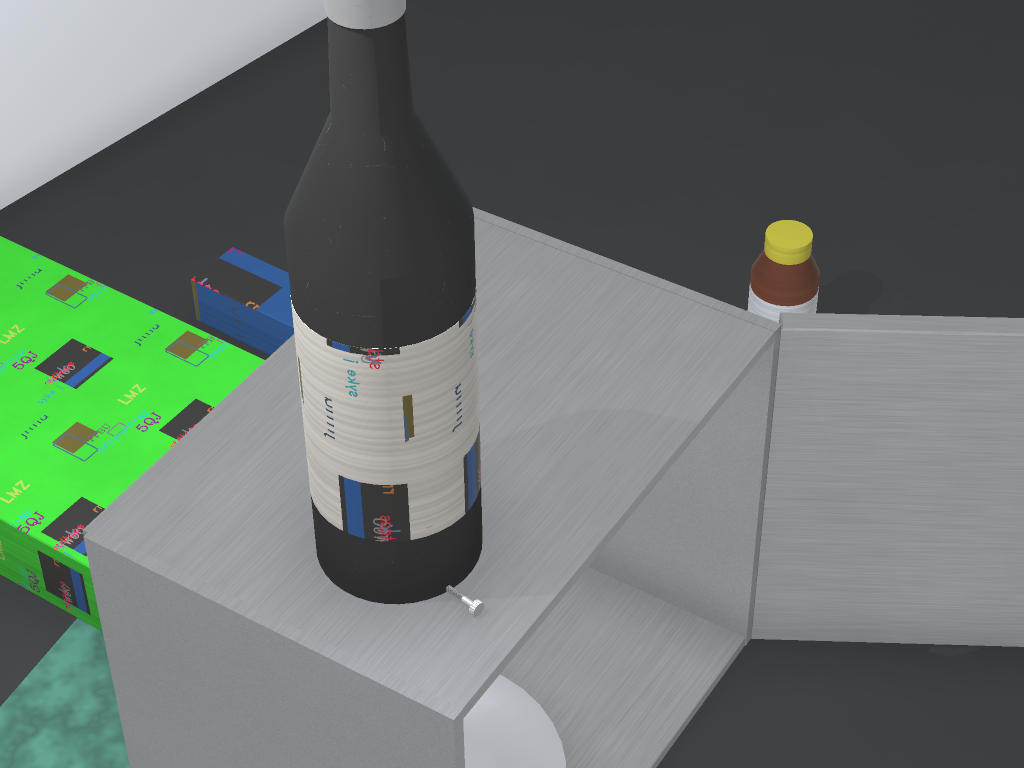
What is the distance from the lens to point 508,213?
1564 millimetres

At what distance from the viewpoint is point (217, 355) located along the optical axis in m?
1.37

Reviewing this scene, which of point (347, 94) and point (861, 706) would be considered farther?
point (861, 706)

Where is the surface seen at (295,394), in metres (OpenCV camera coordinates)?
(-0.106, 0.005, 1.064)

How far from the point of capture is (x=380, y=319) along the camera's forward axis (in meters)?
0.85

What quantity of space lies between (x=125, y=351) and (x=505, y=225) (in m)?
0.32

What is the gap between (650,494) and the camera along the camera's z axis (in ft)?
4.01

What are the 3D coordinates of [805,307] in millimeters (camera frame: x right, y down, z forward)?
(189, -49, 1395)

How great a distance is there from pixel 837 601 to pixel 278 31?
737 millimetres

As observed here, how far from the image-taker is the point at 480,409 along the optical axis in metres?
1.05

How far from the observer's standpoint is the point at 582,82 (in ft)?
5.54

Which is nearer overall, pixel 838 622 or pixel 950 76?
pixel 838 622

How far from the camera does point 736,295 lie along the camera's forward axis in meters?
1.49

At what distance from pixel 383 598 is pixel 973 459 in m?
0.36

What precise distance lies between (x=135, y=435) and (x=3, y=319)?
14.8 cm

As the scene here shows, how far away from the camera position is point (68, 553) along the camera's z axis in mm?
1239

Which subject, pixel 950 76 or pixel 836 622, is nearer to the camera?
pixel 836 622
